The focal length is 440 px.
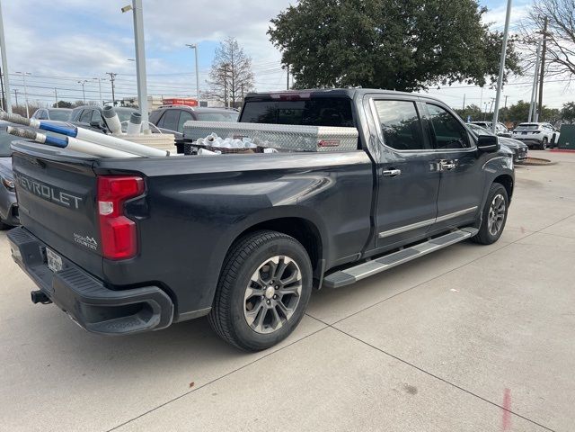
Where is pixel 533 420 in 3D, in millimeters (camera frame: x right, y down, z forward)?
(1410, 1173, 2537)

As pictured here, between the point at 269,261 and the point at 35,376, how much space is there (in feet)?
5.60

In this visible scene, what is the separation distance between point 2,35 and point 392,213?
68.2 feet

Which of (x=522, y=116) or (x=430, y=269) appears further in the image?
(x=522, y=116)

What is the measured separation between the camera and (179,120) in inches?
402

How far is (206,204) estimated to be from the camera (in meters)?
2.66

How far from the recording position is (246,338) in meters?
3.03

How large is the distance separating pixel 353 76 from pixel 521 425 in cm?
1812

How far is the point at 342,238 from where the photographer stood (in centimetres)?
360

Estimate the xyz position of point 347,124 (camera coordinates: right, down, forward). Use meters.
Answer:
(0.52, -0.80, 3.86)

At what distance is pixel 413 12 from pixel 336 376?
1986cm

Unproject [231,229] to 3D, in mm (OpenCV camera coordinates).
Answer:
(-354, 88, 2789)

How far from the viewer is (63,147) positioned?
7.95ft

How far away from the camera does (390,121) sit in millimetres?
4070

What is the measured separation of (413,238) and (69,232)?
314cm

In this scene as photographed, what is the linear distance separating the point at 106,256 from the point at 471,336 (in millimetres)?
2782

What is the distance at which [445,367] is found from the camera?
306 cm

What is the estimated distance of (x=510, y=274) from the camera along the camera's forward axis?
16.2 ft

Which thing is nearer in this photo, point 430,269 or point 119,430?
point 119,430

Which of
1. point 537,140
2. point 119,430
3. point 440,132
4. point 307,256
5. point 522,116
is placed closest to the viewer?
point 119,430

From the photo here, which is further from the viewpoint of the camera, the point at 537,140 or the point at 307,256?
the point at 537,140

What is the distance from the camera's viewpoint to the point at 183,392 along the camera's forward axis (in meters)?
2.76

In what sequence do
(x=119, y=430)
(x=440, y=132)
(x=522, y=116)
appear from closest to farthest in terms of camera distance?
(x=119, y=430), (x=440, y=132), (x=522, y=116)
